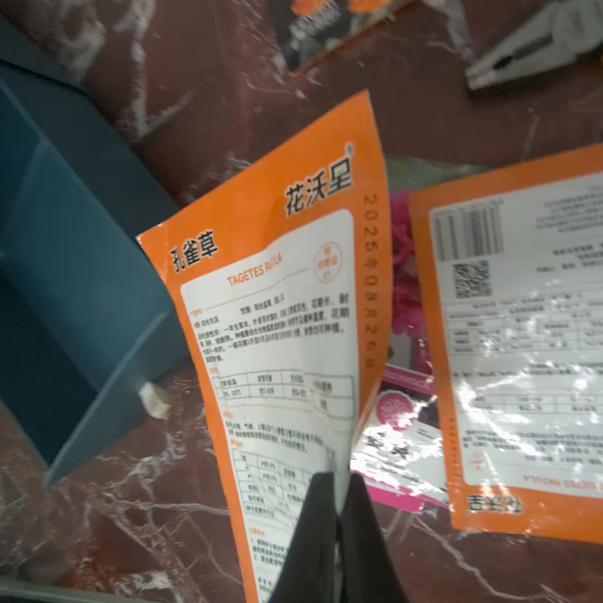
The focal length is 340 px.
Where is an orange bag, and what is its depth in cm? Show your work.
Pixel: (562, 247)
Edge pixels: (557, 155), (572, 539)
Apparent span = √((572 - 557)² + (539 - 155)²) = 384 px
Physical span ≈ 17.7 cm
Depth = focal length · physical span / apparent span = 340 · 17.7 / 384 = 15.7 cm
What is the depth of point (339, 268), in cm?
8.8
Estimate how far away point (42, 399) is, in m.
0.261
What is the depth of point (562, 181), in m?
0.150
